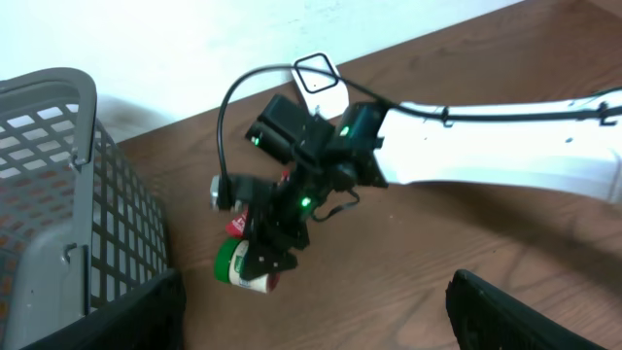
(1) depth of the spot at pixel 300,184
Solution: Roughly 367 millimetres from the viewpoint.
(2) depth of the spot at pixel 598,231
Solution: Roughly 493 millimetres from the viewpoint.
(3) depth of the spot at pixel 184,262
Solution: Roughly 526 millimetres from the viewpoint.
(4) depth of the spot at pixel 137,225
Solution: Roughly 405 millimetres from the viewpoint.
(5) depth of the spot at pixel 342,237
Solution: Roughly 525 millimetres from the viewpoint.
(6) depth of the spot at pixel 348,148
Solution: Roughly 287 millimetres from the viewpoint.
